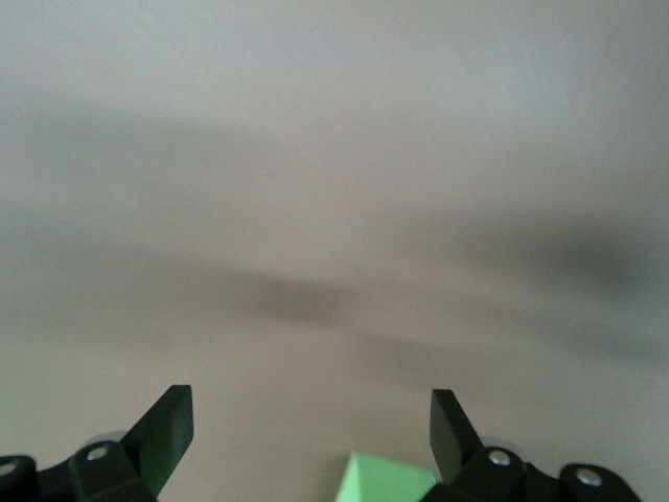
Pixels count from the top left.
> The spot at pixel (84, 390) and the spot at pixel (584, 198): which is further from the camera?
spot at pixel (84, 390)
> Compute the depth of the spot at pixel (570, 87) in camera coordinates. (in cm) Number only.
21.1
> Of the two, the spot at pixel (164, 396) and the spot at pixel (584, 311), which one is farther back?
spot at pixel (584, 311)
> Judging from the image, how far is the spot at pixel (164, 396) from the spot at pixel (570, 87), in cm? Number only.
23.8
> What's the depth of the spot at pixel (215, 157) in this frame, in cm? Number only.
22.9
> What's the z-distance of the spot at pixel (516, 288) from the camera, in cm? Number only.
24.7
